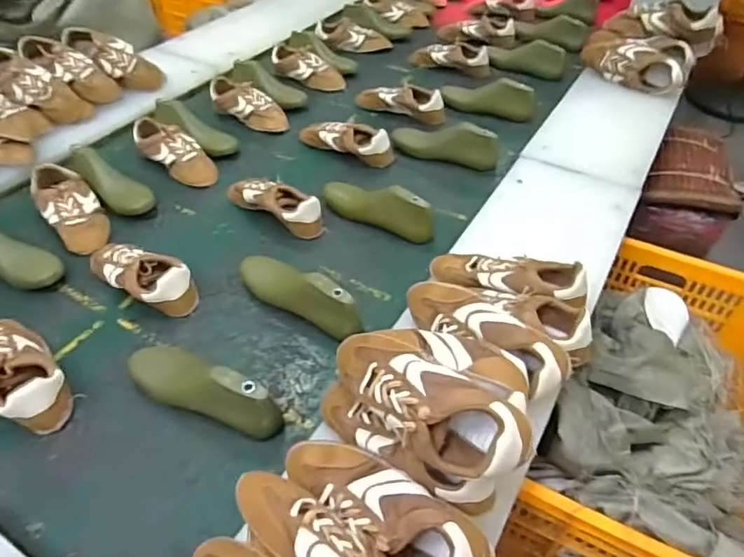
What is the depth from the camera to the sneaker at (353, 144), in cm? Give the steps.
Edge pixels: (302, 129), (394, 159)
True size across the view ≈ 21.4 cm
Size in pixels = √((394 - 302)² + (159 - 129)²) = 97 px
Focal length ≈ 520 px
Distance from the camera = focal length · true size / size in pixels = 520 · 21.4 / 97 = 114.7 cm
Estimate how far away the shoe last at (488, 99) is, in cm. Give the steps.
Edge pixels: (440, 87), (536, 105)
True size across the view ≈ 23.9 cm
Size in pixels = √((536 - 440)² + (105 - 87)²) = 98 px
Distance from the camera = focal length · true size / size in pixels = 520 · 23.9 / 98 = 126.8 cm
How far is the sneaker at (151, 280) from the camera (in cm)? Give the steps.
Edge pixels: (95, 252), (198, 304)
True size across the view ≈ 19.1 cm
Size in pixels = √((198 - 95)² + (304 - 252)²) = 115 px
Distance from the camera = focal length · true size / size in pixels = 520 · 19.1 / 115 = 86.4 cm
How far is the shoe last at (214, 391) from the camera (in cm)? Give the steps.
Edge pixels: (127, 360), (283, 419)
True size across the view ≈ 22.2 cm
Size in pixels = √((283 - 127)² + (419 - 360)²) = 167 px
Distance from the camera = focal length · true size / size in pixels = 520 · 22.2 / 167 = 69.1 cm
